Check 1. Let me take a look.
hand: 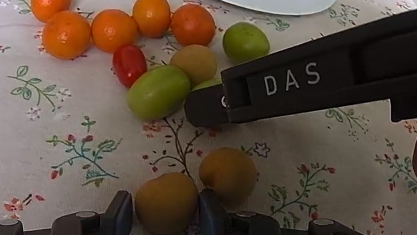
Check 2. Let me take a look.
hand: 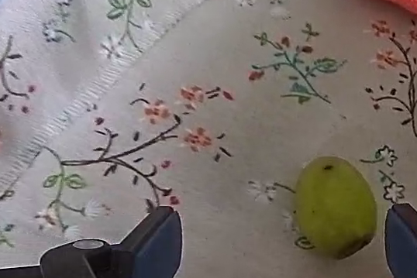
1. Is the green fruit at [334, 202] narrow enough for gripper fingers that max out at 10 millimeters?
No.
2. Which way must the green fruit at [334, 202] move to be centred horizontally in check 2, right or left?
Left.
